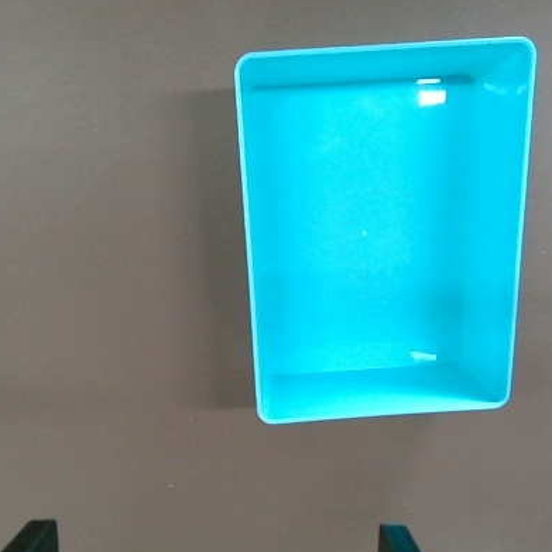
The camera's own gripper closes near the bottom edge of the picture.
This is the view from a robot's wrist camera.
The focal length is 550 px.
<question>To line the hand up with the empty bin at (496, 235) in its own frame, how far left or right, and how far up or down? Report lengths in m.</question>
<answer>Move 0.238 metres right and 0.114 metres up.</answer>
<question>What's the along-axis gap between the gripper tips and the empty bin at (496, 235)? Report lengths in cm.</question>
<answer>I'd say 36.2 centimetres.</answer>
